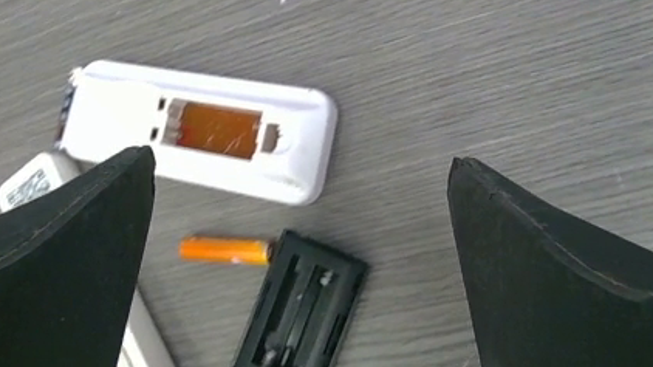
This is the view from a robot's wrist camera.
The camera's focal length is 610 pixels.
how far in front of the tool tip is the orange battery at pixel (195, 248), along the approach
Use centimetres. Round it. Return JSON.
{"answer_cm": 4}
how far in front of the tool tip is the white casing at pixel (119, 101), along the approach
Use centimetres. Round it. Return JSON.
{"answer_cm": 10}
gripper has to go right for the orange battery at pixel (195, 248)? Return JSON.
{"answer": false}
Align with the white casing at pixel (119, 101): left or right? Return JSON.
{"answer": "left"}
